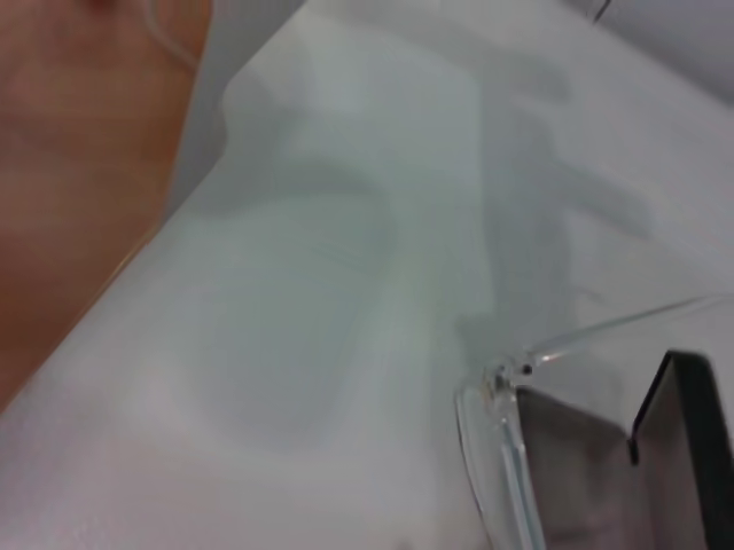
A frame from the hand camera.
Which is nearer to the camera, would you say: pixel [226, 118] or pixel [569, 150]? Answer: pixel [226, 118]
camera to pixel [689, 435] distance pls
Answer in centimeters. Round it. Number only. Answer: 27
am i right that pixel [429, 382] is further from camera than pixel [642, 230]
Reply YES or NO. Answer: NO
